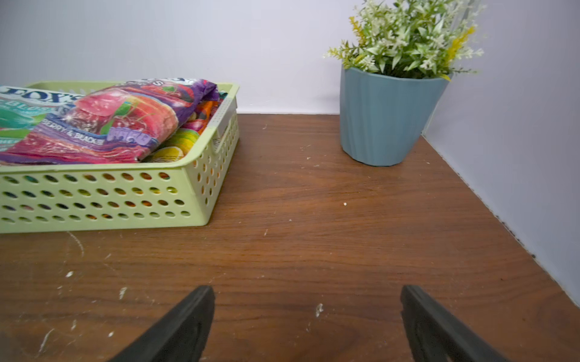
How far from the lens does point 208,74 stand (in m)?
0.422

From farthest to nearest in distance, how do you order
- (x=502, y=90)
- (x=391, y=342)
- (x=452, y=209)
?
1. (x=502, y=90)
2. (x=452, y=209)
3. (x=391, y=342)

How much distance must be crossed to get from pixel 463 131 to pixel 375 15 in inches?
10.36

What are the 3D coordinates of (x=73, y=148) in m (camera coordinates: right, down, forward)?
(-0.191, -0.027, 0.174)

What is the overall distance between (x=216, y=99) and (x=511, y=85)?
15.92 inches

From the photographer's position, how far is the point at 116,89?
210 mm

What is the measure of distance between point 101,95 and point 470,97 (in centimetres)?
51.5

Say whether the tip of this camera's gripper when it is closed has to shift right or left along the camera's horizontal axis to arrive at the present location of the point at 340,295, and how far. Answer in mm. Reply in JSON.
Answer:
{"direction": "right", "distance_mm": 38}

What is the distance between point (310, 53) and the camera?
40.4 centimetres

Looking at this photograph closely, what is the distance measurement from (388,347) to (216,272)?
0.152m

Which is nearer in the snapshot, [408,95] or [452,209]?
[408,95]

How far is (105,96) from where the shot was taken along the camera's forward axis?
7.80 inches

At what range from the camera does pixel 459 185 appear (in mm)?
289

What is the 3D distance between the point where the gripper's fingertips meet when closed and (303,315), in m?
0.084

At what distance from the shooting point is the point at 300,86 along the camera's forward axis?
1.435 feet

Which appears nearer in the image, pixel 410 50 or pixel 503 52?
pixel 410 50

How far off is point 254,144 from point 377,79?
21.6 cm

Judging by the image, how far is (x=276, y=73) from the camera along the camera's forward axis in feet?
1.387

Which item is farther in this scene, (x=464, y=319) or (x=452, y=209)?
(x=452, y=209)

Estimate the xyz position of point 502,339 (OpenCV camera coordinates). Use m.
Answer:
(0.158, 0.112, 0.155)

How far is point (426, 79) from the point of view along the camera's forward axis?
8.65 inches

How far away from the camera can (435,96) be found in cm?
23.9

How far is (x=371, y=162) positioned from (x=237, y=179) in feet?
0.653

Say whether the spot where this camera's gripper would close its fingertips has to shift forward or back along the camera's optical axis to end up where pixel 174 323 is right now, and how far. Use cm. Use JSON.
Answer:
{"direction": "back", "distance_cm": 2.2}

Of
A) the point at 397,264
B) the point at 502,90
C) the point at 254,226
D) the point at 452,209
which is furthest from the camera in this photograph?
the point at 502,90

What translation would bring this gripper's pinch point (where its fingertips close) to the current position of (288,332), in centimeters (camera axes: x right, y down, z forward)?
(-0.6, 5.6, 5.9)

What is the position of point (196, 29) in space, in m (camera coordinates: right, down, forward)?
(-0.185, -0.265, 0.379)
